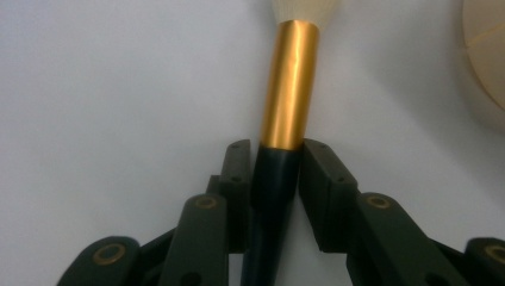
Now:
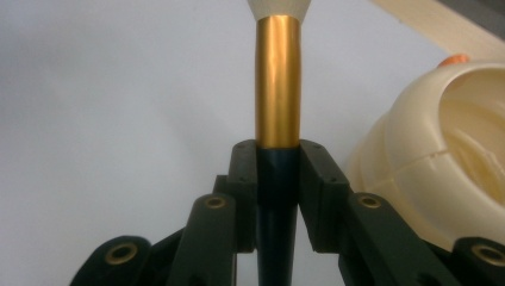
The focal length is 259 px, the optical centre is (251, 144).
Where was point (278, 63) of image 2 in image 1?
moved
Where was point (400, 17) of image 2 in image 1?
out of view
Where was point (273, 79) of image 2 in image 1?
moved
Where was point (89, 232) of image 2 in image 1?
[30, 117]
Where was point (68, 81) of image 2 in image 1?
out of view
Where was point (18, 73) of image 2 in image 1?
out of view
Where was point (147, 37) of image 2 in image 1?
out of view
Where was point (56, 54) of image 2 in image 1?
out of view
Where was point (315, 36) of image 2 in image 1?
out of view
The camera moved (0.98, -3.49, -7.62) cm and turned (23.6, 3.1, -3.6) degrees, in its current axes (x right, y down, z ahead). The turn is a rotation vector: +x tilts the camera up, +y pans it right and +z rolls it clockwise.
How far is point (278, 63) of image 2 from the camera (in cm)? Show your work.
In image 1: it moved, so can't triangulate
Depth ~ 7.6 cm
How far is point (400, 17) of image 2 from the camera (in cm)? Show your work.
In image 1: out of view, so can't triangulate
Depth ~ 29.8 cm
